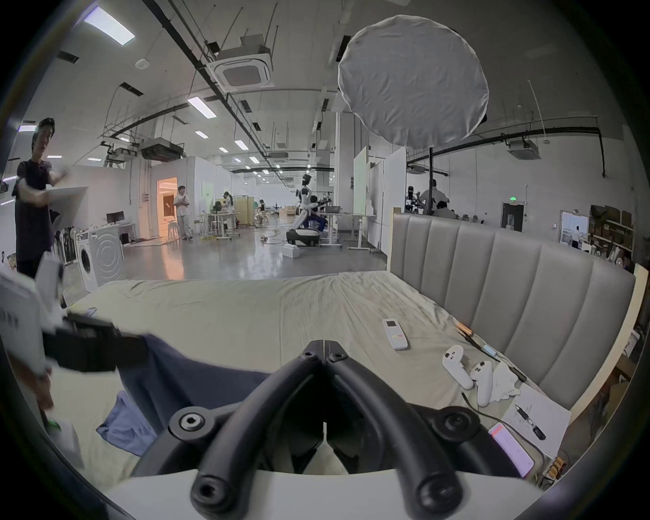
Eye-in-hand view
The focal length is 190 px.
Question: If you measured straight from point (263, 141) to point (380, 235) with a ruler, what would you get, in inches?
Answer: Approx. 258.1 inches

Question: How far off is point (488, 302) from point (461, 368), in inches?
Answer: Approx. 9.3 inches

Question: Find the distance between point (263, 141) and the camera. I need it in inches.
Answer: Approx. 264.5 inches

